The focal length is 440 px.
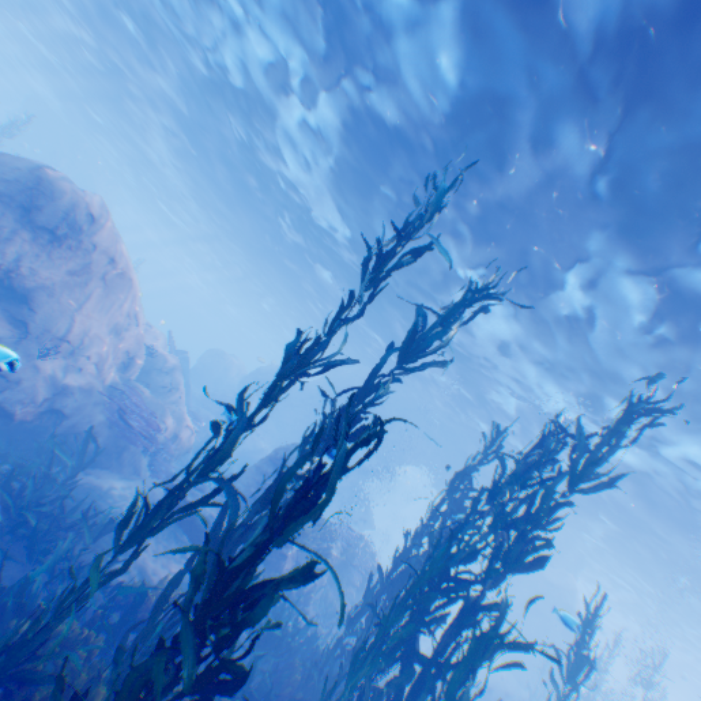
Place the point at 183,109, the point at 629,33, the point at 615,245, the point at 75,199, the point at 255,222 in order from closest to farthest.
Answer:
the point at 629,33, the point at 615,245, the point at 75,199, the point at 183,109, the point at 255,222

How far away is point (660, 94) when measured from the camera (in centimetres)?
750

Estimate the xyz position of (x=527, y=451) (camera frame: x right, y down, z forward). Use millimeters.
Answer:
(3140, 1786, 7523)

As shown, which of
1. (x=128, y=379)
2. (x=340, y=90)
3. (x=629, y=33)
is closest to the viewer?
(x=629, y=33)

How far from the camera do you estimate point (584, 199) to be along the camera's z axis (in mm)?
10057

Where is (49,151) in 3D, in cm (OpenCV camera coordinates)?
(-2927, -1937, 4440)

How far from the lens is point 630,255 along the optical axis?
1026cm

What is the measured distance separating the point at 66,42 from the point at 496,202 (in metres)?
29.5

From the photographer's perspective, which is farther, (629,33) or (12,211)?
(12,211)

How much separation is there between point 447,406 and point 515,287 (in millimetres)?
15131

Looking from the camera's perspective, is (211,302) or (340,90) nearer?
(340,90)

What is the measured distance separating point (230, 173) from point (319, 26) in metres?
13.6

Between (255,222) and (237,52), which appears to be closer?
(237,52)

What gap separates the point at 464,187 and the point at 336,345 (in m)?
24.4

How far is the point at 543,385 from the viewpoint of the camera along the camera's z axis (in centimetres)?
1766

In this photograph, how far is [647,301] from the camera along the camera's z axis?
35.8 feet

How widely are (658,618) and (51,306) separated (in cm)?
4172

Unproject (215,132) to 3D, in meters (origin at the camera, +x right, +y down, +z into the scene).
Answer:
(-6.51, -10.59, 21.77)

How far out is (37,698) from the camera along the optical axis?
4.53m

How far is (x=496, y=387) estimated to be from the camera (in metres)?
20.9

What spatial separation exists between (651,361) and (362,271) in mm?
10959

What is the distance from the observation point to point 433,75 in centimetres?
1055

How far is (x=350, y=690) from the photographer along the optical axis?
526cm
